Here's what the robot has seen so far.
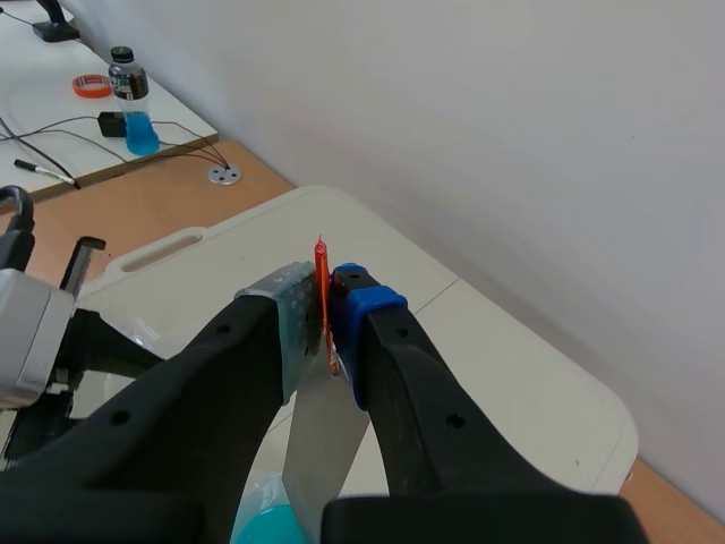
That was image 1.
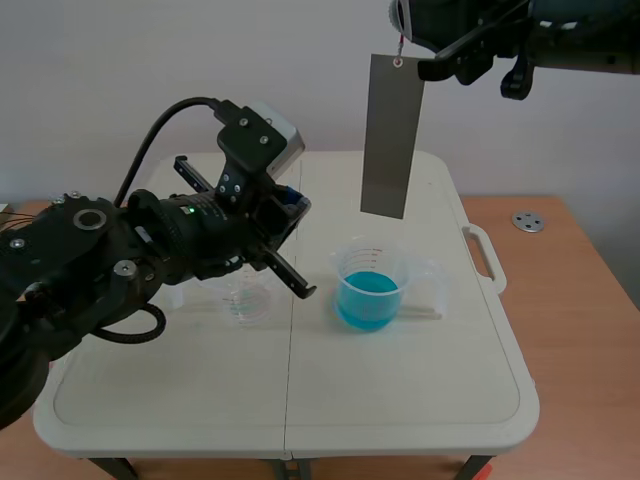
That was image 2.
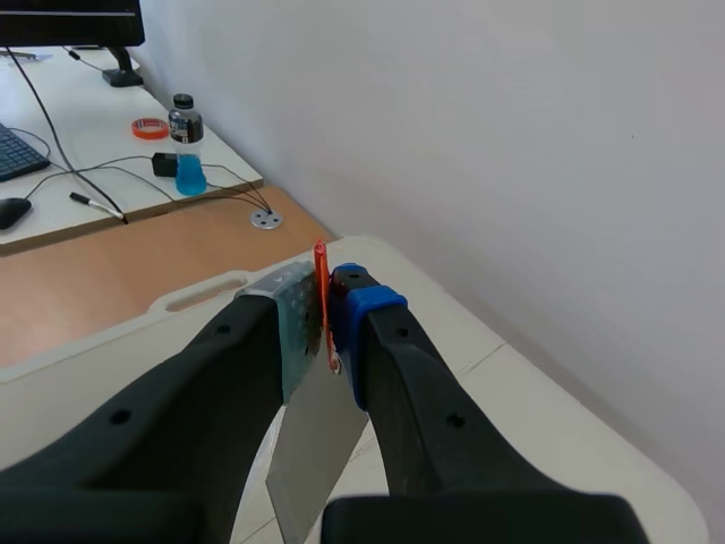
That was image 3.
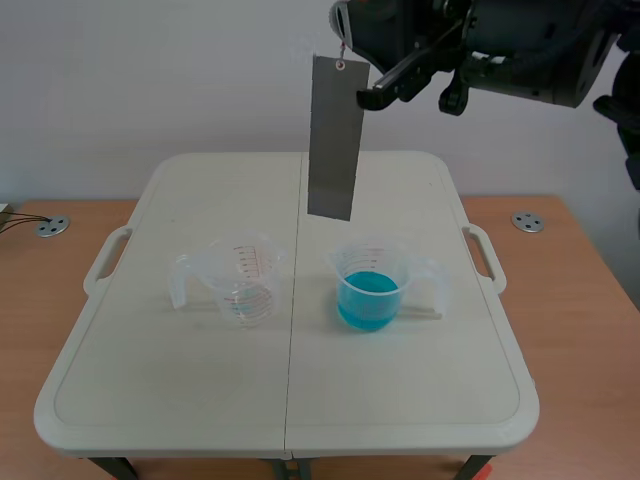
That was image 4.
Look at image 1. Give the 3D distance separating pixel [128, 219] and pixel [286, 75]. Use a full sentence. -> The vector from pixel [128, 219] to pixel [286, 75] has a length of 41.9 centimeters.
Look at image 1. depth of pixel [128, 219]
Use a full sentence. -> From where the picture was taken, pixel [128, 219] is about 86.9 centimeters away.
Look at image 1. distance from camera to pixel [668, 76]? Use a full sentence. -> From the look of it, pixel [668, 76] is 45.3 centimeters from the camera.
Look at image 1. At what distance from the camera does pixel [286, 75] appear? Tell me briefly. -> Pixel [286, 75] is at a depth of 85.7 centimeters.
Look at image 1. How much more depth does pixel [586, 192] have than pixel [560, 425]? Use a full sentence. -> The camera's distance to pixel [586, 192] is greater than its distance to pixel [560, 425] by 9.6 centimeters.
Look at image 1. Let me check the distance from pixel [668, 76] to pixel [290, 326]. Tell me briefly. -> The distance of pixel [668, 76] from pixel [290, 326] is about 52.2 centimeters.
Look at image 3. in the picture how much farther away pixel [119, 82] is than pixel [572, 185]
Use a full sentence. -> Along the optical axis, pixel [119, 82] is offset behind pixel [572, 185] by 79.2 centimeters.
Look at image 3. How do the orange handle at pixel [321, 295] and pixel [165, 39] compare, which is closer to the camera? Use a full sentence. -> Of pixel [165, 39] and the orange handle at pixel [321, 295], the one nearer the lens is the orange handle at pixel [321, 295].
